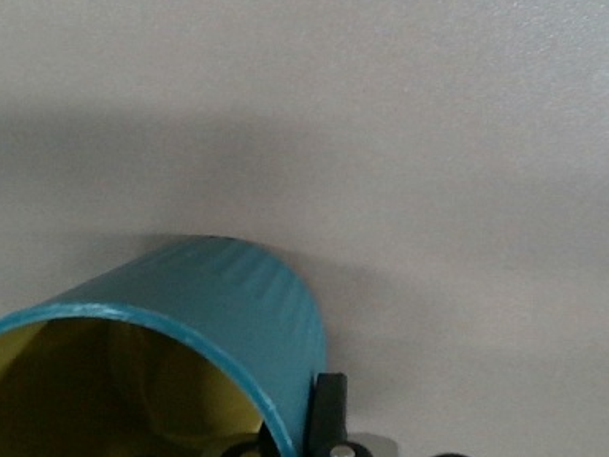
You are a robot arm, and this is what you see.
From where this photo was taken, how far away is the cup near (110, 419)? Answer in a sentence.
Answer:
Along the camera's viewing axis, the cup near (110, 419) is 18.7 cm out.
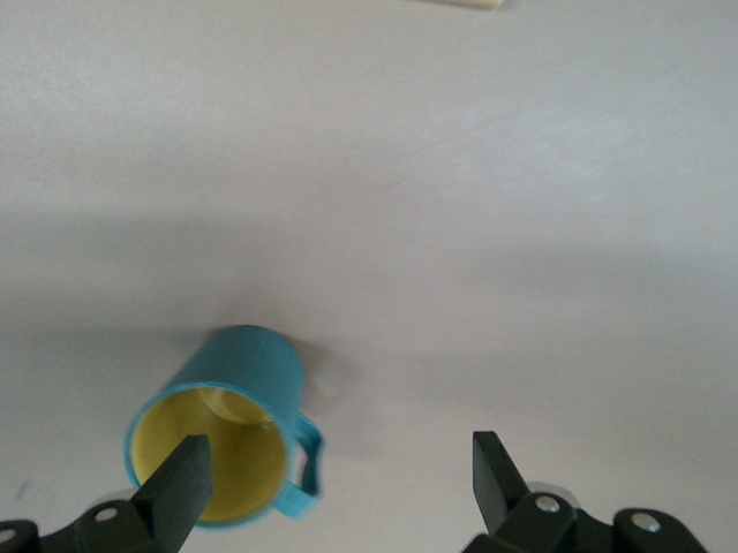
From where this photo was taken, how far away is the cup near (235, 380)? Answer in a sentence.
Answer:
Along the camera's viewing axis, the cup near (235, 380) is 22.1 cm out.
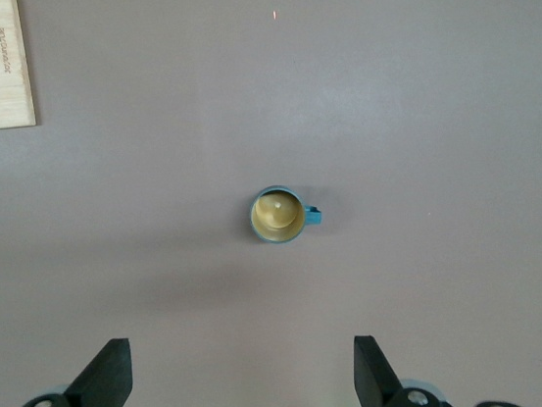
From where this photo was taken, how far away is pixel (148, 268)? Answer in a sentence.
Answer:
Along the camera's viewing axis, pixel (148, 268) is 66.0 cm out.
